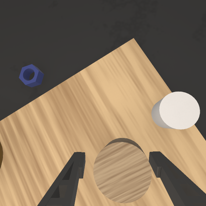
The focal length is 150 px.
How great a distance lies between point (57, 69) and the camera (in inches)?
6.28

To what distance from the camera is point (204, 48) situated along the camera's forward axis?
0.458 ft

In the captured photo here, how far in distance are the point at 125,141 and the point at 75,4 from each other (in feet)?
0.506

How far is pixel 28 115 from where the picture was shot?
0.505 feet

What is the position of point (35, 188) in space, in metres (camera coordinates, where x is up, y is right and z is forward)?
(-0.080, -0.064, 0.143)

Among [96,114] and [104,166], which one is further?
[96,114]

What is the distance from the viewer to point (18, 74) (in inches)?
6.53

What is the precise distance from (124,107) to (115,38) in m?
0.071

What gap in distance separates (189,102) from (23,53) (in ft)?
0.557

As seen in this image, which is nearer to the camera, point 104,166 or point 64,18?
point 104,166

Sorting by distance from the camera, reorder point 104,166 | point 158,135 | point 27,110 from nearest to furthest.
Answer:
point 104,166, point 158,135, point 27,110

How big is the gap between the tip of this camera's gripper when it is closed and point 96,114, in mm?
57

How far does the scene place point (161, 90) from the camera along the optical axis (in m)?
0.138

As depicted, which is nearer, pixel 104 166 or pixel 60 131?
pixel 104 166

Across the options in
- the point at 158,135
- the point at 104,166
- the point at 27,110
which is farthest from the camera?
the point at 27,110

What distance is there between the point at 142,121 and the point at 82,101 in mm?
59

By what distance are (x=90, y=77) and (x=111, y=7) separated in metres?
0.079

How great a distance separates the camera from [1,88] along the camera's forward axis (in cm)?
16.7

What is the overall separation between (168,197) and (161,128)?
5.5 centimetres

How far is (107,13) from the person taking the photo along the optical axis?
16.0cm

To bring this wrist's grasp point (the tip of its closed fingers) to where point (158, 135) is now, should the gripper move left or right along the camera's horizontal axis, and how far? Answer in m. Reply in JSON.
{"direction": "right", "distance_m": 0.040}

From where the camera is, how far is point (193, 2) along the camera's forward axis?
0.483 feet

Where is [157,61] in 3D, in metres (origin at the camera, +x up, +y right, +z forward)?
(0.040, 0.051, 0.145)

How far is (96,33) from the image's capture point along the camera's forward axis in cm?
15.9

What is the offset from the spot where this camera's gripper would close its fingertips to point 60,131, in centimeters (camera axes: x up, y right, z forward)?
(0.5, -5.0, 5.4)

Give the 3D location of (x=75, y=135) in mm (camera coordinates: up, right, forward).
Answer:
(-30, -26, 144)
